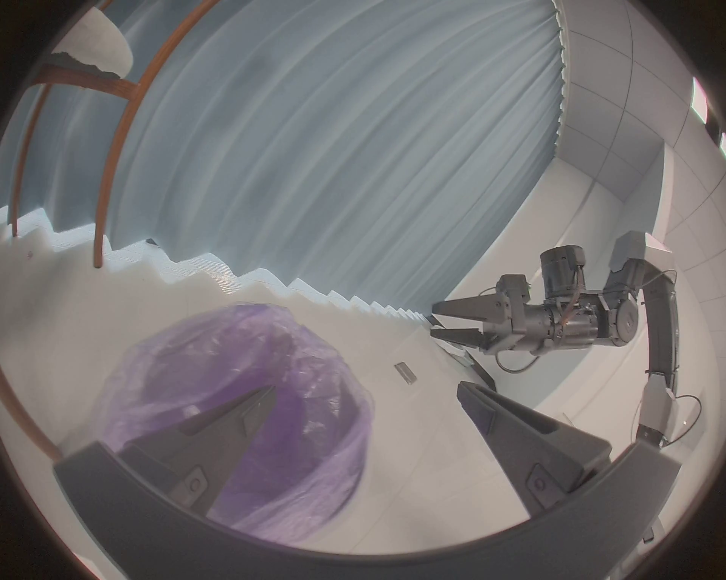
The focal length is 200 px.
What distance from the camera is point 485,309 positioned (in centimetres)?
18.9

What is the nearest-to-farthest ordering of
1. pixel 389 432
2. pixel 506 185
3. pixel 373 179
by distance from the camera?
pixel 389 432
pixel 373 179
pixel 506 185

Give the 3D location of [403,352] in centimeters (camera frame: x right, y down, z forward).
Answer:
(22.6, 34.8, 105.6)

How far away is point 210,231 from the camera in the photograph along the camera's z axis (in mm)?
455

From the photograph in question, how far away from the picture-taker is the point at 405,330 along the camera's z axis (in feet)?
4.537

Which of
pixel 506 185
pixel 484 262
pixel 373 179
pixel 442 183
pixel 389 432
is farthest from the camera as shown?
pixel 484 262

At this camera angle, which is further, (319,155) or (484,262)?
(484,262)

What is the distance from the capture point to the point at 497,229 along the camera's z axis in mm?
1727

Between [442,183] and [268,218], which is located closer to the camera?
[268,218]

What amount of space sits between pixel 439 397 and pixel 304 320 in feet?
2.517

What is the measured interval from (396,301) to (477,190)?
966 millimetres

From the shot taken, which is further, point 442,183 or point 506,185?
point 506,185

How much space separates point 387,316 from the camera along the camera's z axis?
1.348m

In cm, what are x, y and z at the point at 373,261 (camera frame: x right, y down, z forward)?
(5.4, -14.4, 98.4)

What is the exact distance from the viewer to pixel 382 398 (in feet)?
2.068

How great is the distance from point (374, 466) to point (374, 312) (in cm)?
91.1

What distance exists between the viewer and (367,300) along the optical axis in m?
1.210

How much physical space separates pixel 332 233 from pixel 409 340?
2.888 ft

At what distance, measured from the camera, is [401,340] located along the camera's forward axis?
1173 millimetres

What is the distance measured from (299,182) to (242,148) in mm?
181

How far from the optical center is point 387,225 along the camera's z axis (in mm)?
862

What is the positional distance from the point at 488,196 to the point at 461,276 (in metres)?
0.978

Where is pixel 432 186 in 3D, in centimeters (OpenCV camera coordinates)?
(33.4, -49.5, 84.5)
